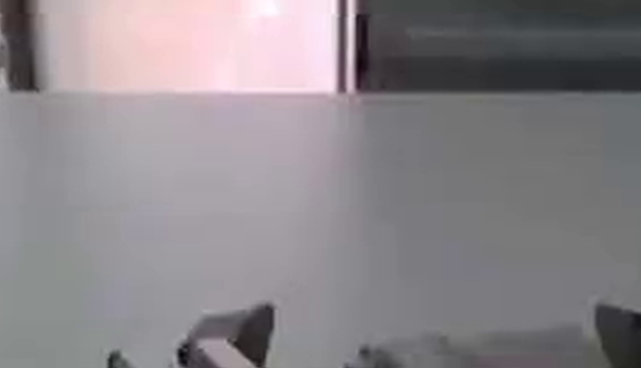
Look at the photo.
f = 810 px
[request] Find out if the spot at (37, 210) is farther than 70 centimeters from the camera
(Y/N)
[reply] N
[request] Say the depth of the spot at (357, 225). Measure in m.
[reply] 0.410
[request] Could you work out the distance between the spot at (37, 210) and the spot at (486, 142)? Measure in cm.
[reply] 27.3
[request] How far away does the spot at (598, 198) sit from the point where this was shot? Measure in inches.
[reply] 17.1
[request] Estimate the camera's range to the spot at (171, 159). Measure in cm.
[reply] 49.8
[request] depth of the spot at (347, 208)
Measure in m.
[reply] 0.430
